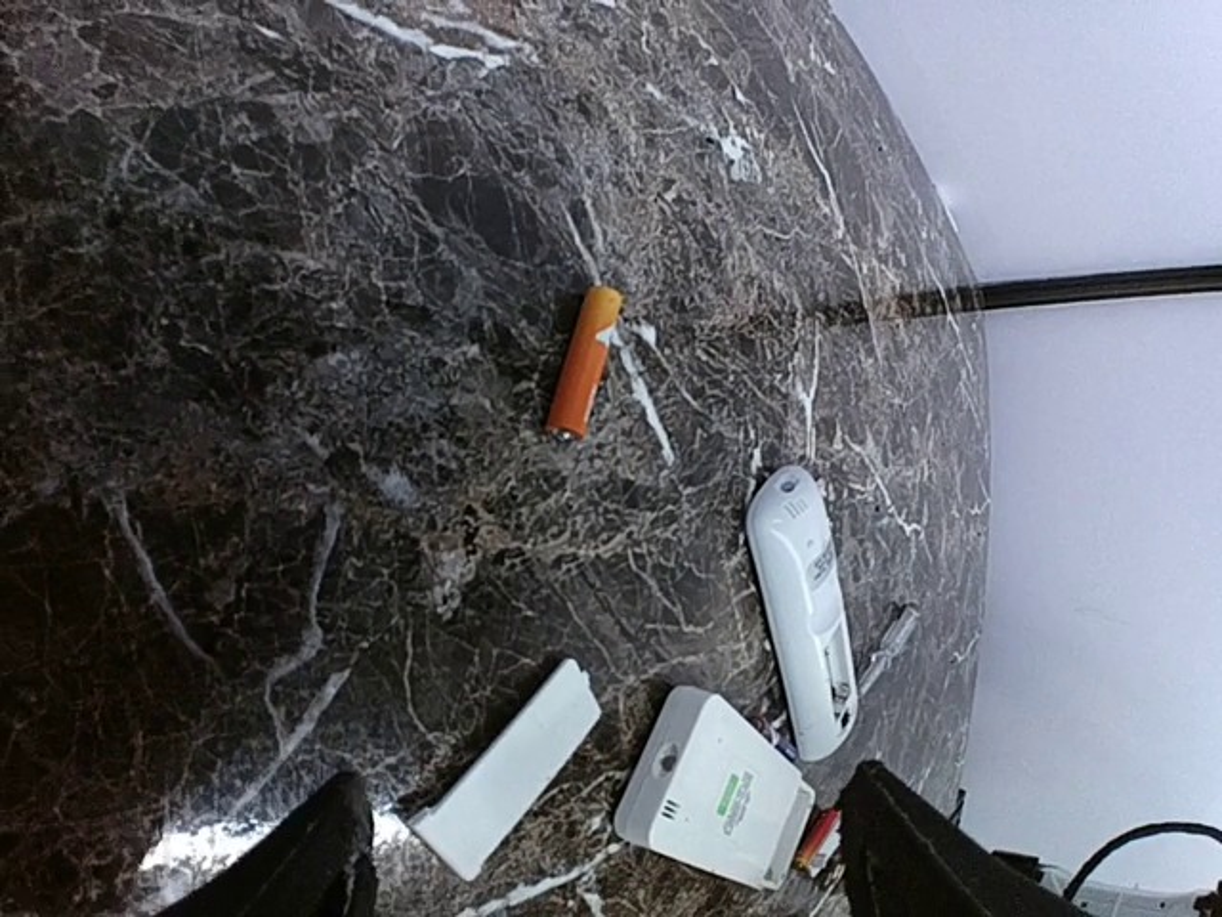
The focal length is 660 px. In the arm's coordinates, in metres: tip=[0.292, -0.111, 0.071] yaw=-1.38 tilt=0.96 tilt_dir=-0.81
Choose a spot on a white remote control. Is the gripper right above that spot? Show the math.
White remote control: pixel (787, 516)
Going straight down, the gripper lands at: (396, 718)
Offset right in the picture ≈ 0.152 m
Offset up in the picture ≈ 0.038 m
Picture right, in the arm's axes = (cos(yaw), sin(yaw)) = (cos(-1.38), sin(-1.38)) = (0.190, -0.982)
Picture up, in the arm's axes = (-sin(yaw), cos(yaw)) = (0.982, 0.190)
Move = offset right · picture right + offset up · picture up = 0.152 · (0.190, -0.982) + 0.038 · (0.982, 0.190) = (0.066, -0.142) m
New position = tip + move = (0.292, -0.111) + (0.066, -0.142) = (0.358, -0.253) m
Distance to move = √(0.066² + (-0.142)²) = 0.157 m
Lined up (within 0.02 m)? 0.157 ≥ 0.02, so no
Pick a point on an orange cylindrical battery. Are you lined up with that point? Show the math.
Orange cylindrical battery: pixel (600, 310)
Going straight down, the gripper lands at: (396, 718)
Offset right in the picture ≈ 0.057 m
Offset up in the picture ≈ 0.097 m
Picture right, in the arm's axes = (cos(yaw), sin(yaw)) = (cos(-1.38), sin(-1.38)) = (0.190, -0.982)
Picture up, in the arm's axes = (-sin(yaw), cos(yaw)) = (0.982, 0.190)
Move = offset right · picture right + offset up · picture up = 0.057 · (0.190, -0.982) + 0.097 · (0.982, 0.190) = (0.106, -0.038) m
New position = tip + move = (0.292, -0.111) + (0.106, -0.038) = (0.398, -0.149) m
Distance to move = √(0.106² + (-0.038)²) = 0.113 m
Lined up (within 0.02 m)? 0.113 ≥ 0.02, so no
